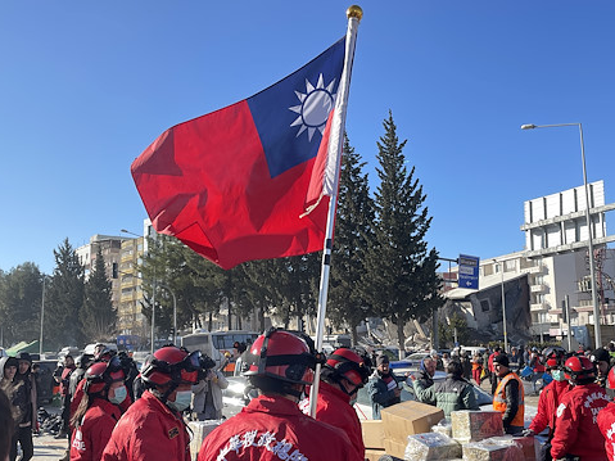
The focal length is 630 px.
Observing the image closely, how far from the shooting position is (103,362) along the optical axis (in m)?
5.71

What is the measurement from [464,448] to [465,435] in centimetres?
44

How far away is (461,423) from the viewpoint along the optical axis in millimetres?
7706

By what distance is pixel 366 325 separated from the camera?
6259 cm

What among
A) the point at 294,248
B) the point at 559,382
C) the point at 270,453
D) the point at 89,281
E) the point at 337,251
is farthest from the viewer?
the point at 89,281

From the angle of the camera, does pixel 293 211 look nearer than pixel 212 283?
Yes

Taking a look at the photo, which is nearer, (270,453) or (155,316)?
(270,453)

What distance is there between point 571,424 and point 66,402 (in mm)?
7980

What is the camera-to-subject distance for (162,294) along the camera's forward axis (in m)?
58.3

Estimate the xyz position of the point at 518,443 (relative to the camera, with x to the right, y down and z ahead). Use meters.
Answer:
(2.40, 2.43, 7.21)

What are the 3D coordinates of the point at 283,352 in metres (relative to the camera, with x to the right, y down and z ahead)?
(-0.12, 0.59, 3.06)

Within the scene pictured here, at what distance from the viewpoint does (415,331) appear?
60.8 m

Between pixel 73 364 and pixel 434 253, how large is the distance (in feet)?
105

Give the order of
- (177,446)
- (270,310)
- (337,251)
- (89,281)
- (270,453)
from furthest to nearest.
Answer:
(89,281)
(270,310)
(337,251)
(177,446)
(270,453)

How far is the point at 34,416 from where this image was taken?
429 inches

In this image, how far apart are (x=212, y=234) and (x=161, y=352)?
50.7 inches

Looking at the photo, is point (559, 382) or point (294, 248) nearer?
point (294, 248)

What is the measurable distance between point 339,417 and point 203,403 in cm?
658

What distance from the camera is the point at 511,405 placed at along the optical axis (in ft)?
26.6

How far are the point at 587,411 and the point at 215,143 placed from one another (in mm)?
4173

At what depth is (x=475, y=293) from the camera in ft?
197

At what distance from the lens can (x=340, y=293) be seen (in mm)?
42735

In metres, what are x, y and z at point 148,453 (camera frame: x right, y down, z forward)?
(-0.90, 1.26, 3.59)
